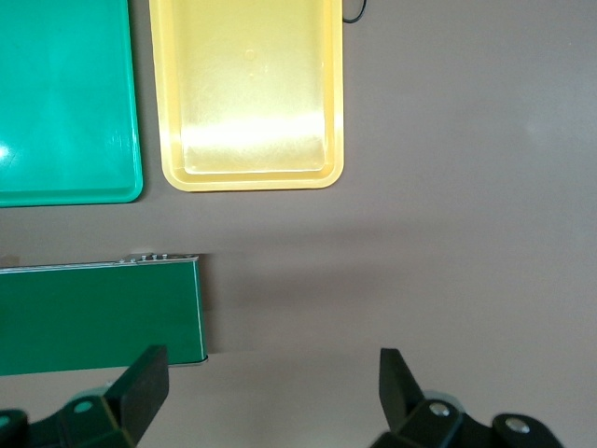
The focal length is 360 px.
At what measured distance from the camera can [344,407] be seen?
0.617 m

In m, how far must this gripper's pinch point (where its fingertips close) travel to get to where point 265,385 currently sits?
0.490

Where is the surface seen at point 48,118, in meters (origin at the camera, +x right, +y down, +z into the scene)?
(-0.372, -0.158, 0.526)

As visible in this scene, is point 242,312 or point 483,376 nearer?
point 242,312

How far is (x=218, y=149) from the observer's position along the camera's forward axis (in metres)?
0.547

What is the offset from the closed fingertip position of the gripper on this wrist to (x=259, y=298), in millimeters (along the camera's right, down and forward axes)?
(-55, 57, 419)

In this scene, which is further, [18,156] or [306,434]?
[306,434]

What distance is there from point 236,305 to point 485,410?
0.475m

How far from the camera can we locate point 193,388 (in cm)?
59.9

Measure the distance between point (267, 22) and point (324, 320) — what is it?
46.5 centimetres

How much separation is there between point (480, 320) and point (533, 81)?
0.392 m

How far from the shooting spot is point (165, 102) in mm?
511

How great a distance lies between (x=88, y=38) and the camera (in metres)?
0.514

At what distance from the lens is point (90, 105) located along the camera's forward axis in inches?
20.74

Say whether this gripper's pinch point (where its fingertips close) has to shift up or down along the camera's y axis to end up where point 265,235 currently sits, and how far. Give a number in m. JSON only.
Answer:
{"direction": "up", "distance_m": 0.044}

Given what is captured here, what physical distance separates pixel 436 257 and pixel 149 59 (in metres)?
0.534

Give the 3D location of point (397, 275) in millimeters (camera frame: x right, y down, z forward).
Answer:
(158, 82, 589)

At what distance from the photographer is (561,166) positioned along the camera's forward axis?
576mm

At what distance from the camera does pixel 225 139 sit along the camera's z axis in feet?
1.789

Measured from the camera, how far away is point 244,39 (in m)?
0.525

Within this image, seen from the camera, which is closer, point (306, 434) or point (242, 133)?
point (242, 133)

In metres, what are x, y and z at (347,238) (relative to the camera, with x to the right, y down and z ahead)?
(0.074, 0.021, 0.575)

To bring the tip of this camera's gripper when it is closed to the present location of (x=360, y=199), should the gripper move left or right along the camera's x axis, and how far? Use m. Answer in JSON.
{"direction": "right", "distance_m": 0.104}

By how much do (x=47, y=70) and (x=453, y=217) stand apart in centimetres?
65.2

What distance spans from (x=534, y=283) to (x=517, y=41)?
0.388 meters
